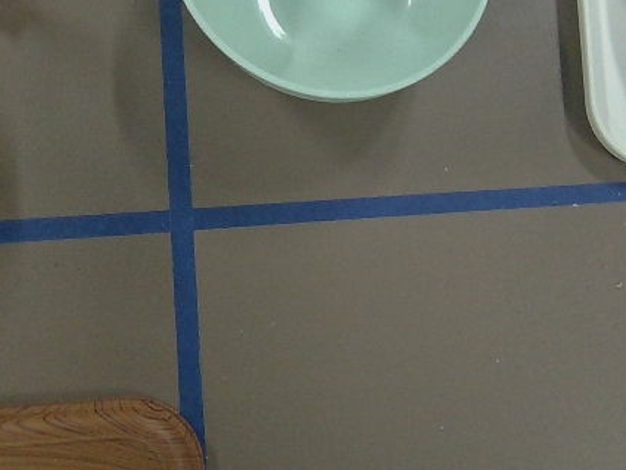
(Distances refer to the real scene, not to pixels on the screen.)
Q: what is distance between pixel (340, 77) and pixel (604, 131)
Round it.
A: 5 in.
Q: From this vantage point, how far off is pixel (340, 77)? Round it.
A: 12 in.
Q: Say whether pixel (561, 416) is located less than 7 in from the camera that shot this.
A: Nope.
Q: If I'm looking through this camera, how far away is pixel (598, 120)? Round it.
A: 13 in.
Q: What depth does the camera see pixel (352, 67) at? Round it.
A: 12 in.
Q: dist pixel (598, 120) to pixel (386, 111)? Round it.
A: 4 in.
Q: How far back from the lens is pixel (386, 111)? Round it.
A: 13 in.
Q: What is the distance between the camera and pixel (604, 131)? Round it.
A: 13 in.
